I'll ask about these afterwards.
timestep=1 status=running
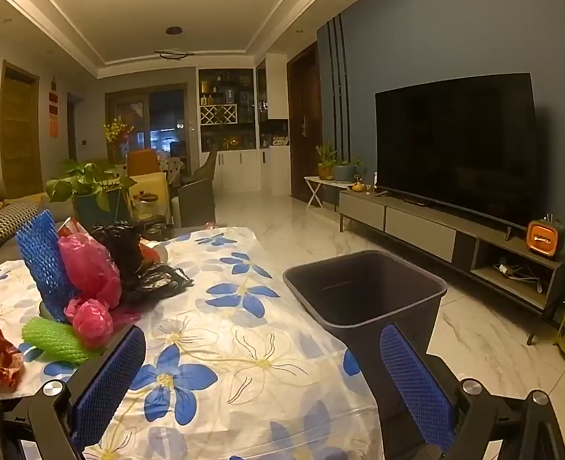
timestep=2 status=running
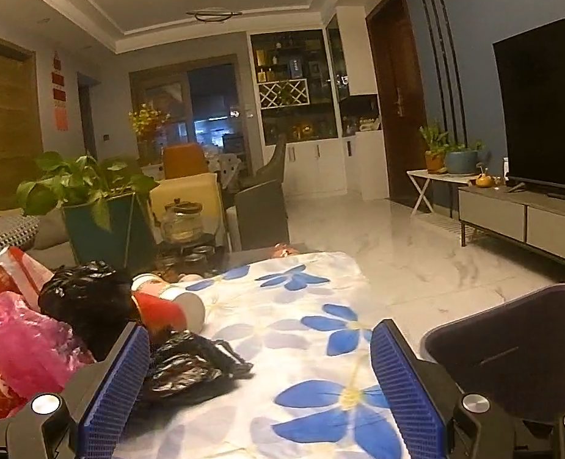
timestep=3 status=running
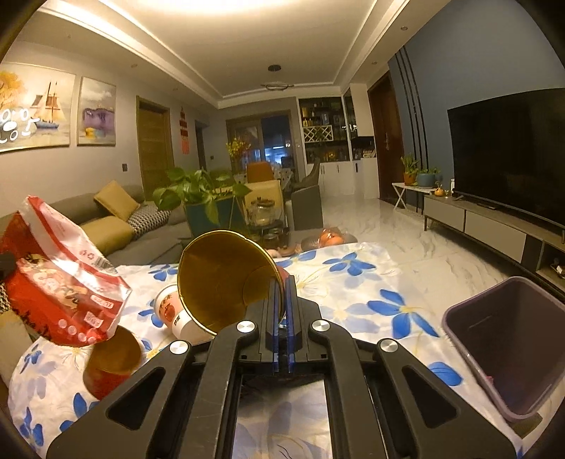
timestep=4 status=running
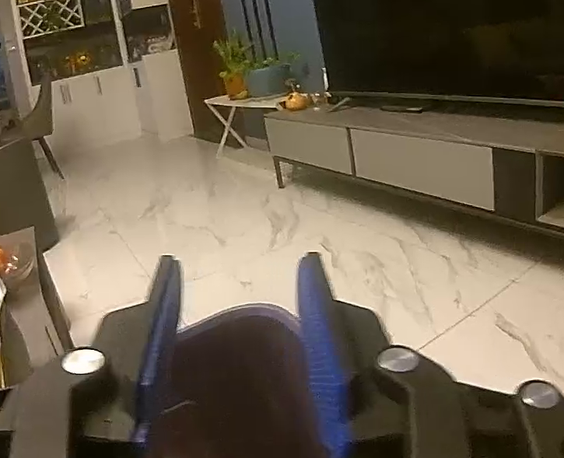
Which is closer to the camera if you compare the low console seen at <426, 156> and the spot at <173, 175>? the low console seen at <426, 156>
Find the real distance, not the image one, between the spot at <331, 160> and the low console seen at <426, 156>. 53 centimetres
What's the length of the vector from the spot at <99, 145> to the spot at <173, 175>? 195 centimetres
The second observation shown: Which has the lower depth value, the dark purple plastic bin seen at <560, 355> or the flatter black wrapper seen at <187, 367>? the flatter black wrapper
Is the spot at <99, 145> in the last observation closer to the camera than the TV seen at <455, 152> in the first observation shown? no
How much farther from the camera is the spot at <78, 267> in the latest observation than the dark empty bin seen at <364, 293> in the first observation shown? 125 centimetres
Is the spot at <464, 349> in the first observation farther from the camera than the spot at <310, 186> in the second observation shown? no
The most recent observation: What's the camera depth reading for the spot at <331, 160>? 191 centimetres
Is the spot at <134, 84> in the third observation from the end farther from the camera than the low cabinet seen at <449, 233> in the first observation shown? yes
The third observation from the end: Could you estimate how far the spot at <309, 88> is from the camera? 464 centimetres
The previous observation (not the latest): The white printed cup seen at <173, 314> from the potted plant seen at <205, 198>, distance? 35 centimetres
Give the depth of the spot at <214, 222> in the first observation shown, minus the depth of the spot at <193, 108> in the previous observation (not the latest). -126 centimetres
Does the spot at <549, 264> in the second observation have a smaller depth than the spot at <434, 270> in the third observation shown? no
